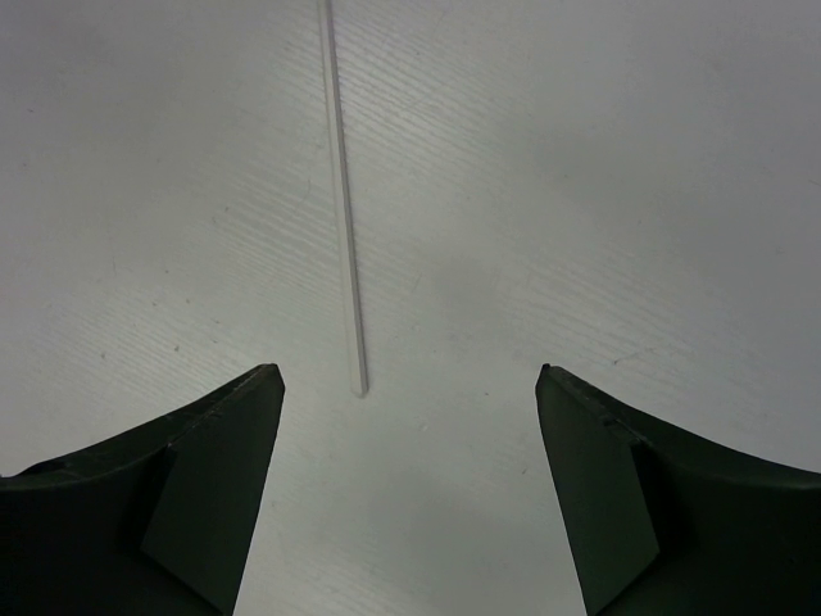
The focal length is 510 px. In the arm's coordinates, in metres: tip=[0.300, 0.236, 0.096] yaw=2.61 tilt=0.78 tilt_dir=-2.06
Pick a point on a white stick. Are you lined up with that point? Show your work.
White stick: pixel (354, 336)
Going straight down, the gripper lands at: (419, 335)
Gap right in the picture ≈ -0.031 m
Gap up in the picture ≈ 0.000 m
Picture right, in the arm's axes = (cos(yaw), sin(yaw)) = (cos(2.61), sin(2.61)) = (-0.862, 0.507)
Picture up, in the arm's axes = (-sin(yaw), cos(yaw)) = (-0.507, -0.862)
Move = gap right × picture right + gap up × picture up = -0.031 × (-0.862, 0.507) + 0.000 × (-0.507, -0.862) = (0.027, -0.016) m
Target = tip + move = (0.300, 0.236) + (0.027, -0.016) = (0.327, 0.220) m
Distance to move = √(0.027² + (-0.016)²) = 0.031 m
Lined up (within 0.02 m)? 0.031 ≥ 0.02, so no
